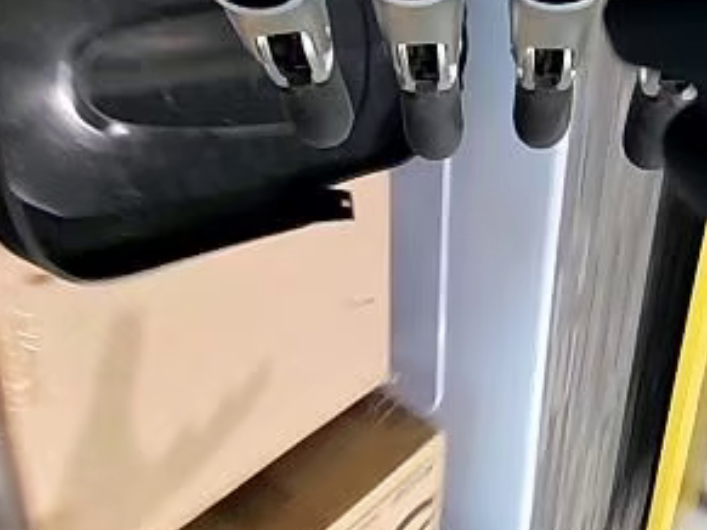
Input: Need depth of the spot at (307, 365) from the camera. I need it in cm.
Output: 45.7
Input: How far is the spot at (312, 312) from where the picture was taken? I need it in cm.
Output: 44.9
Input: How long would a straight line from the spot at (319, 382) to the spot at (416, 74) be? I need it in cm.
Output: 32.1
